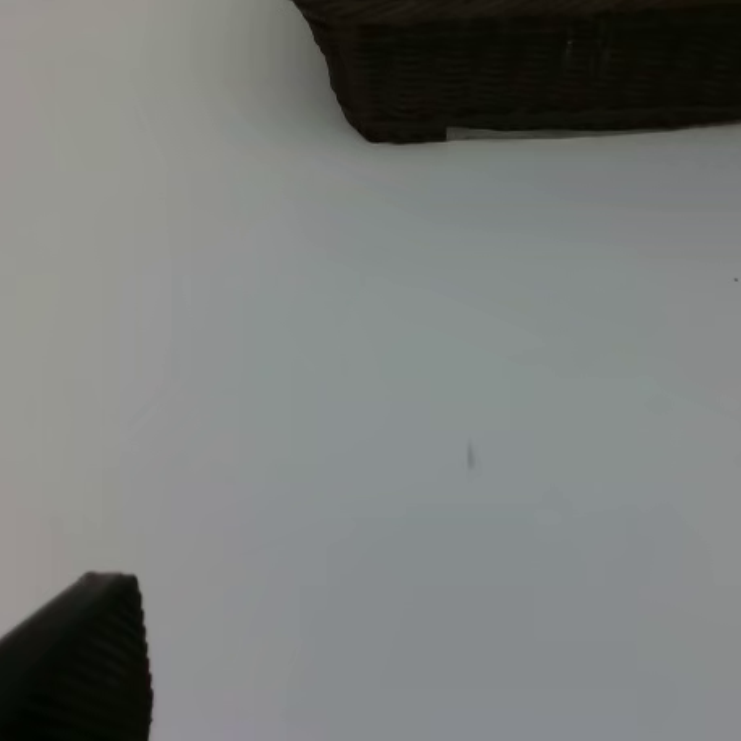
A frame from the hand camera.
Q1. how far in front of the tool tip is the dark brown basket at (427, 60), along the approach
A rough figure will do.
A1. Roughly 40 cm ahead of the tips.

